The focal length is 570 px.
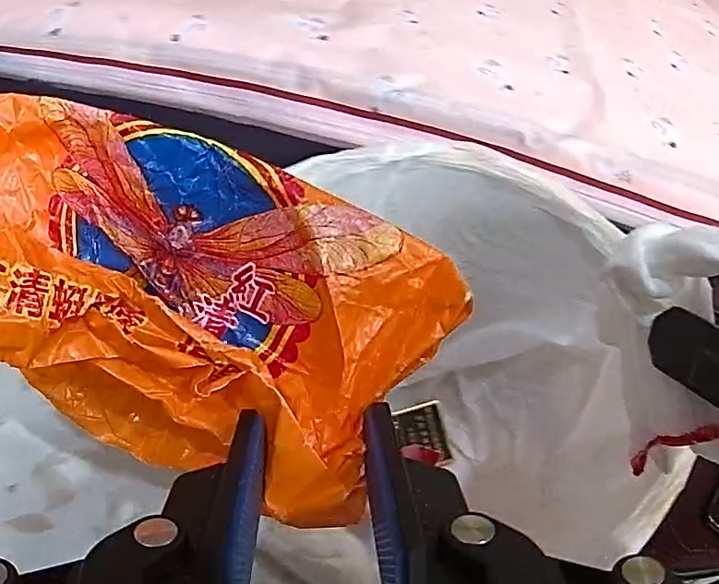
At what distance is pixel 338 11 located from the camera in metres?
0.39

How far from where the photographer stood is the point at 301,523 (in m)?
0.12

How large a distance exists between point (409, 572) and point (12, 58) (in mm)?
429

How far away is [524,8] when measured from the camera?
1.438 feet

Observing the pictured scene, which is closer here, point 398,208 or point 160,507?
point 160,507

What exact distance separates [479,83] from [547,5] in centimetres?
19.9

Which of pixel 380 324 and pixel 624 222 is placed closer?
pixel 380 324

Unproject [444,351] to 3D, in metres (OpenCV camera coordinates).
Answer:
(0.066, 0.046, 0.436)

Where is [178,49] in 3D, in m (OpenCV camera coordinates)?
(-0.114, -0.156, 0.328)

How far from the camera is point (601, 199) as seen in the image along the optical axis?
1.034 feet

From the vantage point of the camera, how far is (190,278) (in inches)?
5.00

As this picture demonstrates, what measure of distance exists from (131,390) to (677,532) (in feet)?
1.84

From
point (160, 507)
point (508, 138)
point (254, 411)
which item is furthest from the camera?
point (508, 138)

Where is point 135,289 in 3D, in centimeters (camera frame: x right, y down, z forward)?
(-5.1, 0.0, 12.3)

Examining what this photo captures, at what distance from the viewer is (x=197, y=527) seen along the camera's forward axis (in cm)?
8.0

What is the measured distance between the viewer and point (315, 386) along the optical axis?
0.400ft

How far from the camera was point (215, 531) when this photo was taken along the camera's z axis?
3.11 inches

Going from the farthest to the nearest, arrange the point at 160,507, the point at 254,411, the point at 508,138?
the point at 508,138 > the point at 160,507 > the point at 254,411

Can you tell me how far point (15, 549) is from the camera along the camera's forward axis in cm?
17.4

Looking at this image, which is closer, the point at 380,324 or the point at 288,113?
the point at 380,324

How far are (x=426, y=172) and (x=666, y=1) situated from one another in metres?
0.48

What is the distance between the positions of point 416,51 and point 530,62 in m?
0.09

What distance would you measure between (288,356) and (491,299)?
0.928 ft
